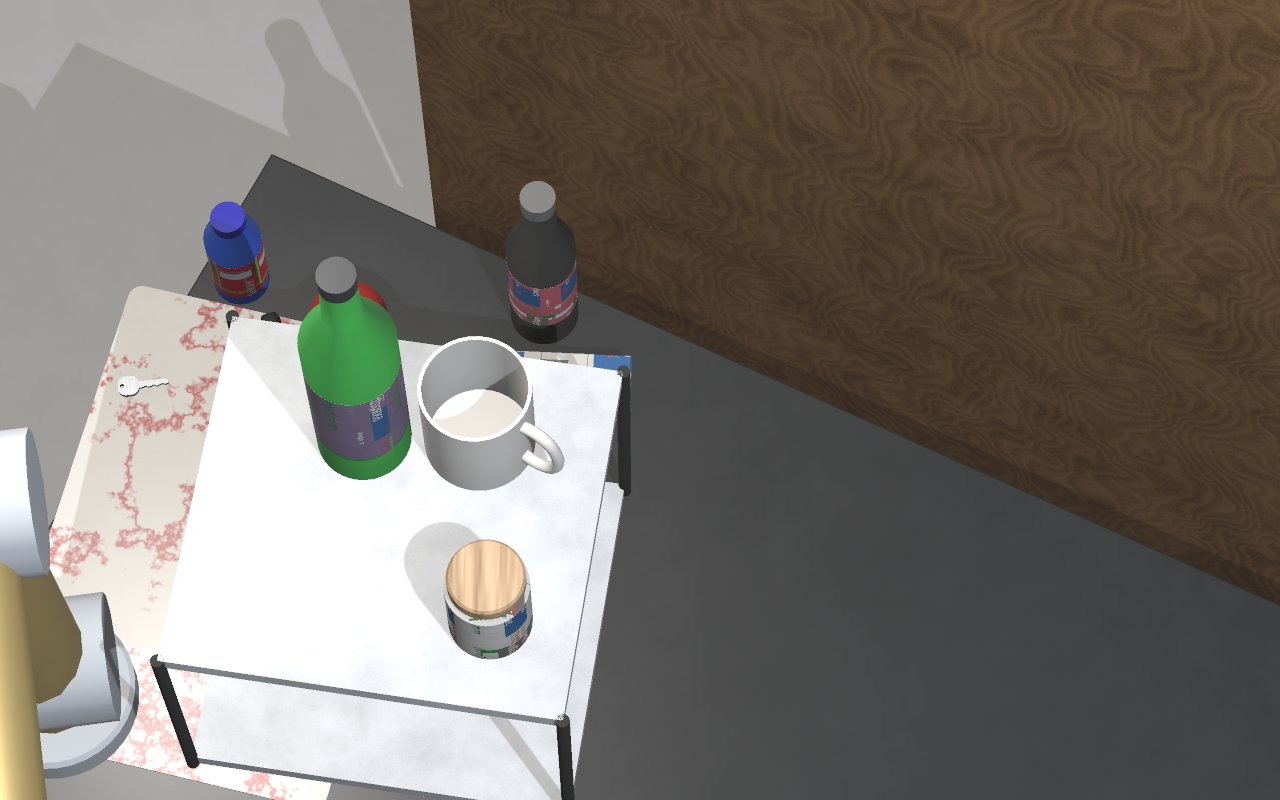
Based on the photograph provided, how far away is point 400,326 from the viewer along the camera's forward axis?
333.7cm

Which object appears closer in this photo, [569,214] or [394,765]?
[394,765]

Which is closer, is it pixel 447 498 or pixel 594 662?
pixel 447 498

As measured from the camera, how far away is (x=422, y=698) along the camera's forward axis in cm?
292.6

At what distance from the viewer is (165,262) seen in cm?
420.2

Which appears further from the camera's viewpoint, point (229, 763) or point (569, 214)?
point (569, 214)

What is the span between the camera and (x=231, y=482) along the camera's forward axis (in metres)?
2.999

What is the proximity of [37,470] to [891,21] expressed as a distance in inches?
35.72

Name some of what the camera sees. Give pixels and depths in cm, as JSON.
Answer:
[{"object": "mug", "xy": [481, 415], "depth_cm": 301.7}]

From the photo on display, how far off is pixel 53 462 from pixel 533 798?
1.139 meters

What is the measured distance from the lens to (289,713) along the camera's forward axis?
3175mm

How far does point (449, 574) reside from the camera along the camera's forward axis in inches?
112.54

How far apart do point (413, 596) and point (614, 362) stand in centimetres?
39.6

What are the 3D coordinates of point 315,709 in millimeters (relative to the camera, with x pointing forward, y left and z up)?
(3177, 274, -261)

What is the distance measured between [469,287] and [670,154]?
1.287 feet

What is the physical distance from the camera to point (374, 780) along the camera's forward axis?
10.340 ft

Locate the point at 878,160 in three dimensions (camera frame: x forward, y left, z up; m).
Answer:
(3.476, -0.220, 0.221)

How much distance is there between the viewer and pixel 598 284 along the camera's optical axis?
158.65 inches
